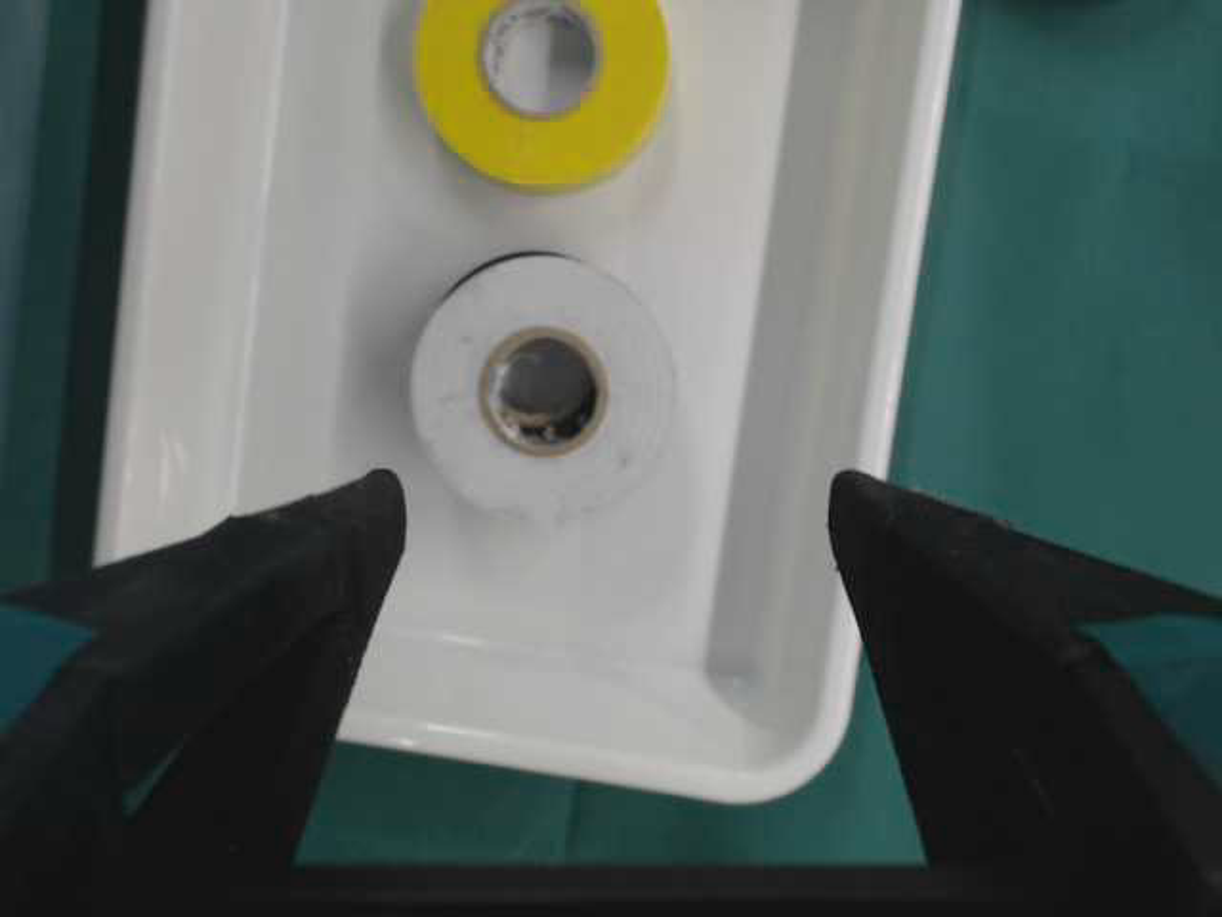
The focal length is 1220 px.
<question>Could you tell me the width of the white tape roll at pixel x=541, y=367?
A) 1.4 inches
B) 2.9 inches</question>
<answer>B</answer>
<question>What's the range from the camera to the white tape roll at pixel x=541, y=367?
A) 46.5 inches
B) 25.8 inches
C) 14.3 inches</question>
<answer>C</answer>
